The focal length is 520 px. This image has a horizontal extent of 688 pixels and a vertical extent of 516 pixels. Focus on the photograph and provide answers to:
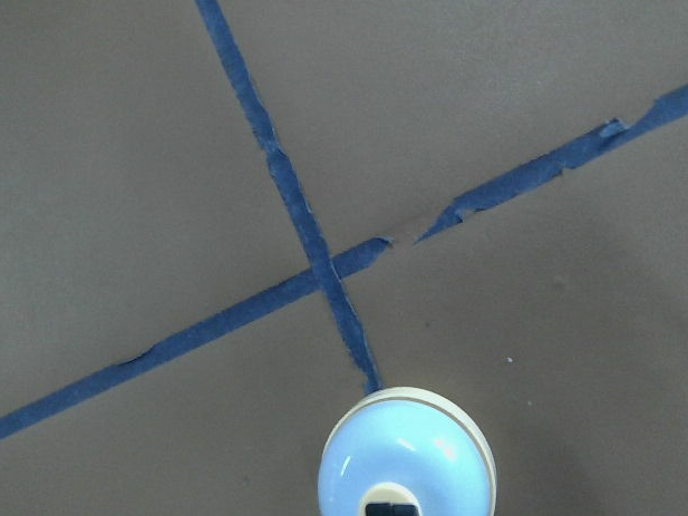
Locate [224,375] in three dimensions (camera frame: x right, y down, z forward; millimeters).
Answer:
(-52, 51, 224)

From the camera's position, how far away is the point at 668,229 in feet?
0.604

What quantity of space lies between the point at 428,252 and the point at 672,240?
0.086 m

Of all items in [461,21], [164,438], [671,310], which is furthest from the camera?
[164,438]

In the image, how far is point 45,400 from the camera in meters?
0.248

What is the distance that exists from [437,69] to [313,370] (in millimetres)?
134

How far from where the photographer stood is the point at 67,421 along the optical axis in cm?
24.4

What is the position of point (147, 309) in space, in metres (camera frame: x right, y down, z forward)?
(-0.090, 0.024, 0.237)

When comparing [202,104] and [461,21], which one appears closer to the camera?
[461,21]

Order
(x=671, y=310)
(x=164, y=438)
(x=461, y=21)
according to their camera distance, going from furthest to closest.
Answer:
1. (x=164, y=438)
2. (x=461, y=21)
3. (x=671, y=310)

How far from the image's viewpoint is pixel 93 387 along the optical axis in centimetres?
24.2

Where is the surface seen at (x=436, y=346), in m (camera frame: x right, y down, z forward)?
(0.036, 0.034, 0.202)

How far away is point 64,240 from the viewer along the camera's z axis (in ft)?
0.829

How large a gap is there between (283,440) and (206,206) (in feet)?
0.353

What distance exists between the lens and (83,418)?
242 millimetres

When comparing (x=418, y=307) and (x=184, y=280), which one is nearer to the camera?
(x=418, y=307)

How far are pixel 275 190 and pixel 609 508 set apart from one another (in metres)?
0.177

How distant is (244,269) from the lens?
0.226 meters

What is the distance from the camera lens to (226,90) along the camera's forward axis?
235mm

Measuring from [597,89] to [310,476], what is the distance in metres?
0.189

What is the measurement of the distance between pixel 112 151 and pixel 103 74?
0.040 meters

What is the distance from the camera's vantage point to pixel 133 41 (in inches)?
9.89
